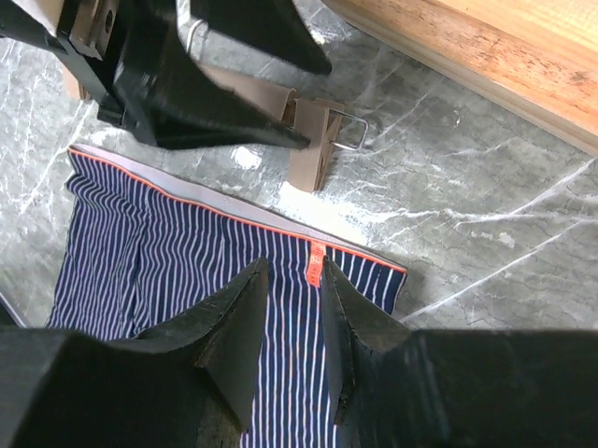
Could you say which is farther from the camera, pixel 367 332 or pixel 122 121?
pixel 122 121

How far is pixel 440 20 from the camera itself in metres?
0.144

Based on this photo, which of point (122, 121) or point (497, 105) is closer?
point (122, 121)

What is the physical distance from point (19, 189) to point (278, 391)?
369 mm

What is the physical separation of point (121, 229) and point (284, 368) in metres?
0.191

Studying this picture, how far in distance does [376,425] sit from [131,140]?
0.322 metres

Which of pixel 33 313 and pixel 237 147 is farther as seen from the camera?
pixel 33 313

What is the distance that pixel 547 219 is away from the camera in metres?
0.180

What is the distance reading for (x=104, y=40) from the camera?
0.112 meters

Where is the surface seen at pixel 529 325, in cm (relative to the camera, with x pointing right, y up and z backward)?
(11.6, -5.4, -18.9)

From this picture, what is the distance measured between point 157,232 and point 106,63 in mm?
196

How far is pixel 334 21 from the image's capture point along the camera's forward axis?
0.218 metres

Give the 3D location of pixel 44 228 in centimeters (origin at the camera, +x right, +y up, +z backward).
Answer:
(-28.1, -0.7, -39.1)

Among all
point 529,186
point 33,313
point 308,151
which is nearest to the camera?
point 529,186

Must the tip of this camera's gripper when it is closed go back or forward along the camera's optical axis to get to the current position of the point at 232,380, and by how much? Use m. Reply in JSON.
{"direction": "back", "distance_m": 0.068}

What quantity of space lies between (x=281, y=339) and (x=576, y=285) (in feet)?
0.584

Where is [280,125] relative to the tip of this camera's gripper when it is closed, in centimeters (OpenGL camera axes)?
(-0.7, 6.5, -2.9)

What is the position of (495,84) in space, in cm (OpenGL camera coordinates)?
(7.4, 5.4, -14.2)

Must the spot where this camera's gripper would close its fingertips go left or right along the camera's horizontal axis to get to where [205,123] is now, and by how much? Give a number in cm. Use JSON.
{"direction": "left", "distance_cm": 3.2}

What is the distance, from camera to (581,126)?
0.425ft

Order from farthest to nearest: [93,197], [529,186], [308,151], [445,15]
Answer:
[93,197] > [308,151] > [529,186] > [445,15]

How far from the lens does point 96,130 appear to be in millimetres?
331

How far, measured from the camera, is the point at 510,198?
0.610 feet

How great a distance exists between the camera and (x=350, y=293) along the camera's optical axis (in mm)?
105

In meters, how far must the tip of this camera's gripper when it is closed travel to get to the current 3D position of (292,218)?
0.101

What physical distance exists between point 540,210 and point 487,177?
30 millimetres

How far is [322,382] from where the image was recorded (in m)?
0.246
